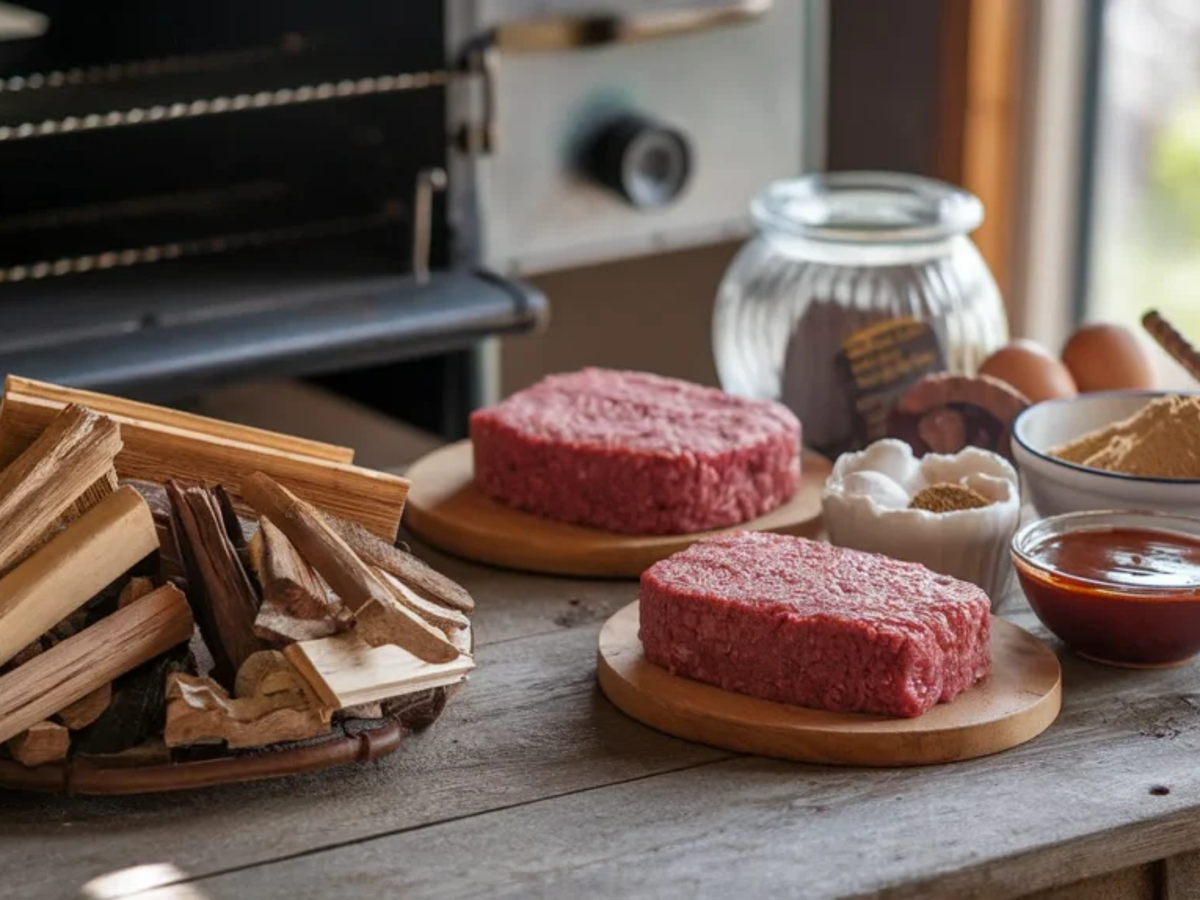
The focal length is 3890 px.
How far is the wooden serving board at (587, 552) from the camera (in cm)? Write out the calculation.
Edge pixels: (405, 505), (820, 518)
Physical span ~ 19.4 cm
Apparent span = sqrt((820 - 405)**2 + (518 - 505)**2) = 415 px
Depth = focal length * physical span / apparent span = 3890 * 19.4 / 415 = 181.8 cm
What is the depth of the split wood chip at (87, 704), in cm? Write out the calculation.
Edge pixels: (57, 723), (113, 690)
Physical span ~ 2.7 cm
Apparent span = sqrt((113 - 57)**2 + (723 - 690)**2) = 65 px
Depth = focal length * physical span / apparent span = 3890 * 2.7 / 65 = 161.6 cm
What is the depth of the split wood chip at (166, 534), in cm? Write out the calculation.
Edge pixels: (142, 479), (177, 583)
Physical span ~ 4.7 cm
Apparent span = sqrt((177 - 142)**2 + (583 - 479)**2) = 110 px
Depth = focal length * physical span / apparent span = 3890 * 4.7 / 110 = 166.2 cm
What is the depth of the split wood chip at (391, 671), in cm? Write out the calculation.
Edge pixels: (306, 682), (469, 653)
Physical span ~ 6.8 cm
Apparent span = sqrt((469 - 306)**2 + (682 - 653)**2) = 166 px
Depth = focal length * physical span / apparent span = 3890 * 6.8 / 166 = 159.3 cm
